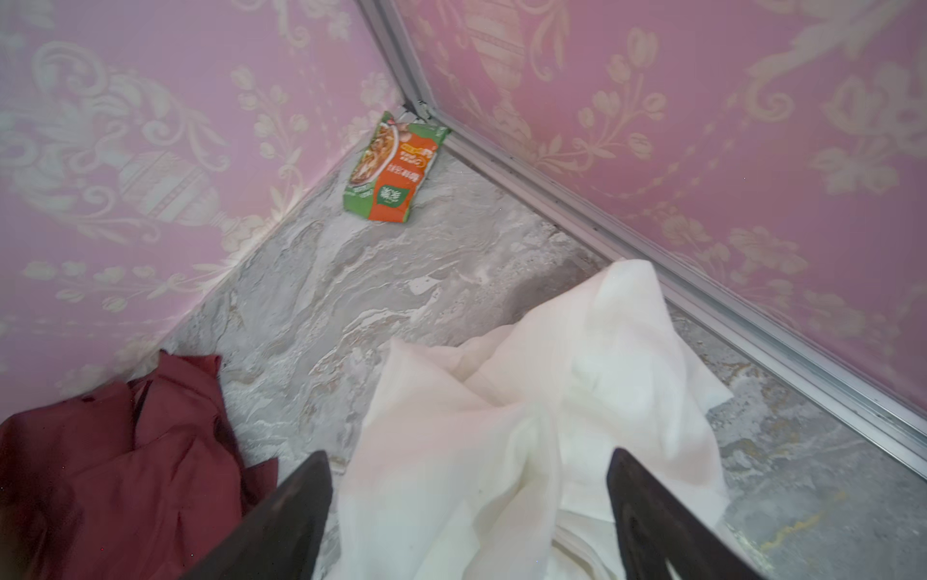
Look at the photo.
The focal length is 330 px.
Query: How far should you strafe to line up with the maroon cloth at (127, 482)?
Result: 33.0 centimeters left
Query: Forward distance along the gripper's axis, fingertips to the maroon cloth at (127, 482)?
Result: About 14.4 centimeters
